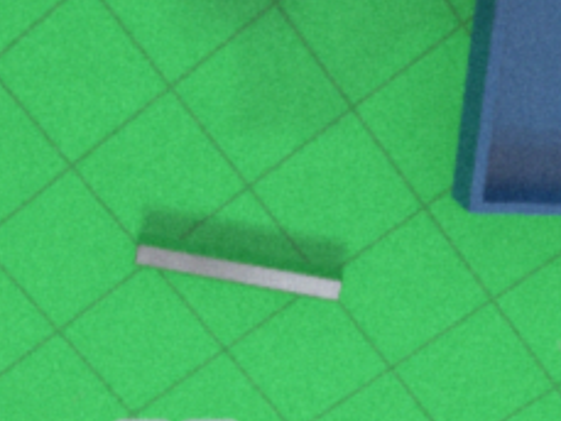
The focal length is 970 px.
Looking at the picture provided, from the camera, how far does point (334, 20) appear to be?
216 mm

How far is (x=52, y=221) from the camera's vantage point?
0.726ft

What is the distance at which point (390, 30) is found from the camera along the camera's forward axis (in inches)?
8.59

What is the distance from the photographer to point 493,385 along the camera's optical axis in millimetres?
242

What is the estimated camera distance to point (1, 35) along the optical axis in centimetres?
21.0

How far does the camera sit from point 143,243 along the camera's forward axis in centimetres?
21.8

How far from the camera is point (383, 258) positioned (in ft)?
0.758

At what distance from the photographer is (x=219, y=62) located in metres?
0.216

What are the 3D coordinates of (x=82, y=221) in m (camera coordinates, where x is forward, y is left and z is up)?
(0.222, 0.046, -0.002)

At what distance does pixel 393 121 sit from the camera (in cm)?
22.3
